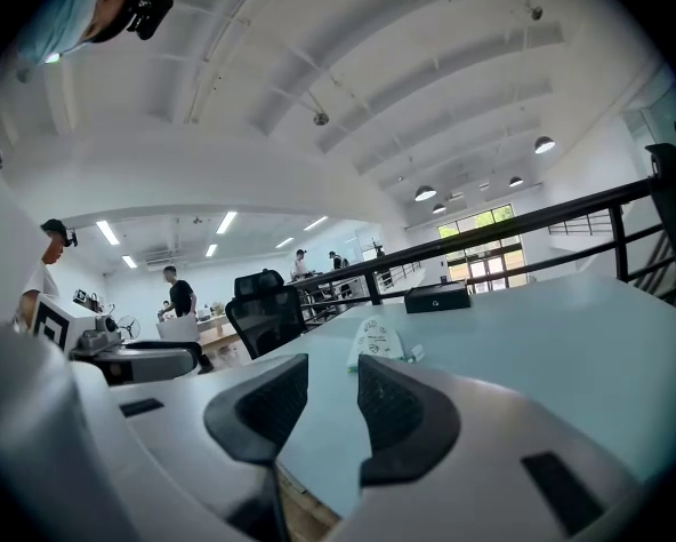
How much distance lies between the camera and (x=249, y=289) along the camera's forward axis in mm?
1109

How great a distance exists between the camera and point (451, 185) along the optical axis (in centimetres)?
482.9

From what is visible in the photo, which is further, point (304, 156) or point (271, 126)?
point (304, 156)

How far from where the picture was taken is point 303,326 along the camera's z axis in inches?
47.94

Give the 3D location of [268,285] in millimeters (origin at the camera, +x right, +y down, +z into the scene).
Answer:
(-502, 105, 1199)

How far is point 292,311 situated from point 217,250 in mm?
4895

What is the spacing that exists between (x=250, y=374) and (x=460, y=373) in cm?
37.3

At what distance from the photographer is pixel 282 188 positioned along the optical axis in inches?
103.32

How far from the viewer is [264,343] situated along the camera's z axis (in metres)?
1.034

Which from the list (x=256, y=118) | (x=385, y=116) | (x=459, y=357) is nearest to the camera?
(x=459, y=357)

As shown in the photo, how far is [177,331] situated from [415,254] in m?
1.906

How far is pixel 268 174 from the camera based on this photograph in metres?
2.477

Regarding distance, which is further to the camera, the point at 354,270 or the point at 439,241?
the point at 354,270

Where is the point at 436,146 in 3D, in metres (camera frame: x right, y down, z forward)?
(2.609, -3.221, 3.617)

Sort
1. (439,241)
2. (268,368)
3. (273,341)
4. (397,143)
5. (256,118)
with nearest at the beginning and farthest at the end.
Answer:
(268,368) → (439,241) → (273,341) → (256,118) → (397,143)

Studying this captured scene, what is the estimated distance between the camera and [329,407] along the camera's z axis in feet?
0.930

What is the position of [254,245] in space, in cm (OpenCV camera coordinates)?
(-274.8, -84.4, 527.3)

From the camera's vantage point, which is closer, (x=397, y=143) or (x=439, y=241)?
(x=439, y=241)

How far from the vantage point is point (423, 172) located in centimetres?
453.0

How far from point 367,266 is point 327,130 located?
137.28 inches

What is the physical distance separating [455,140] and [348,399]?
556.2 centimetres

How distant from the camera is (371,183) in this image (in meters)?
5.174

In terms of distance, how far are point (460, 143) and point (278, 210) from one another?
4.920m
